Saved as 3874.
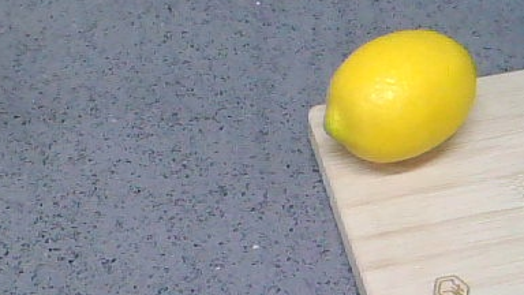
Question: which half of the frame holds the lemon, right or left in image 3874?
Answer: Right

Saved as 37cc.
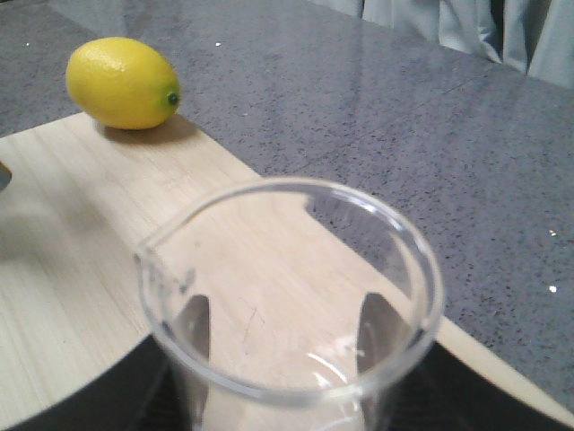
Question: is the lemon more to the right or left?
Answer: Left

